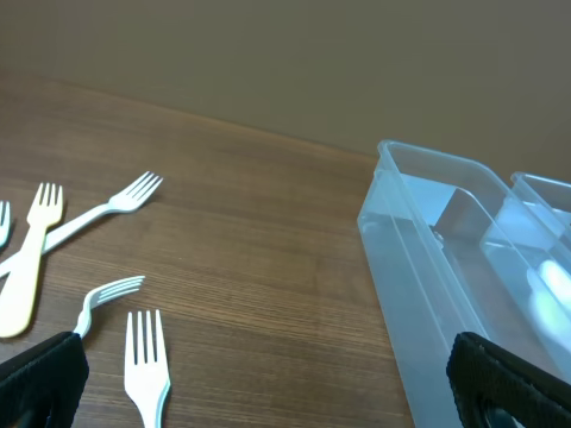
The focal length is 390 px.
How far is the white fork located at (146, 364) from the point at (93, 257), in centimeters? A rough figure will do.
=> approximately 11 centimeters
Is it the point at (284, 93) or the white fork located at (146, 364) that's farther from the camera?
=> the point at (284, 93)
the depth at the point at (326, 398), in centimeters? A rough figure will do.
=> approximately 26 centimeters
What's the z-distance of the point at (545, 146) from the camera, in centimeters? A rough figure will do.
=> approximately 62 centimeters
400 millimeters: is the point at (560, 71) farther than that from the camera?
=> yes
